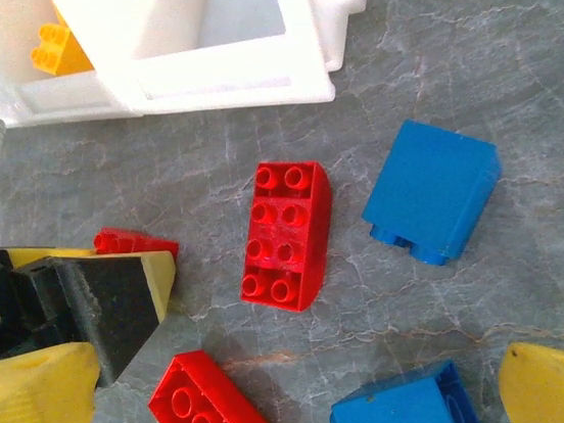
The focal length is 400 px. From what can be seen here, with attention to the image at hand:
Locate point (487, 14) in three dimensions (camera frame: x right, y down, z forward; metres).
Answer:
(0.084, -0.080, 0.158)

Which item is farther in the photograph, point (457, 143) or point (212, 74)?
point (212, 74)

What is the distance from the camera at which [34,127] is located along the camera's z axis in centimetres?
35.2

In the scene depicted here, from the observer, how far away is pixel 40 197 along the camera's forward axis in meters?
0.329

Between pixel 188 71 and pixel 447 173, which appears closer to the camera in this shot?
pixel 447 173

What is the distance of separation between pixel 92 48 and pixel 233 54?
8.3 centimetres

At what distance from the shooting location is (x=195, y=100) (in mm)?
197

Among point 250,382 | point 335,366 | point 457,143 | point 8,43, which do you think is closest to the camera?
point 457,143

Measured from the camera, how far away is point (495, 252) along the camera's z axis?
14.5 centimetres

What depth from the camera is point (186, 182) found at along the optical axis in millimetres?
239

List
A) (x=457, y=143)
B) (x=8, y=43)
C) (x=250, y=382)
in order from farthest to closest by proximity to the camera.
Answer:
(x=8, y=43), (x=250, y=382), (x=457, y=143)

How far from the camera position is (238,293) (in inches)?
8.12

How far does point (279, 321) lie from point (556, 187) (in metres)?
0.128

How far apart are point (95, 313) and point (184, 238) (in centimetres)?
7.1

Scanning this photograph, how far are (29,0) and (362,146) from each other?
0.841 feet

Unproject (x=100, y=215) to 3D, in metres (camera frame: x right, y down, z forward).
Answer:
(-0.125, 0.002, 0.280)

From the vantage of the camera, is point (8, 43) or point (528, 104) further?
point (8, 43)

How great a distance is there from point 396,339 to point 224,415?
8.1 centimetres

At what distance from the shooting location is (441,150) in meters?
0.130

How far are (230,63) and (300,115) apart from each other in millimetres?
44

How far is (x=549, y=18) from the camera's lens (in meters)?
0.146

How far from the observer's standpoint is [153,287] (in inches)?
7.76

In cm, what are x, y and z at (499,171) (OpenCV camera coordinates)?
(8.0, -1.5, 14.4)
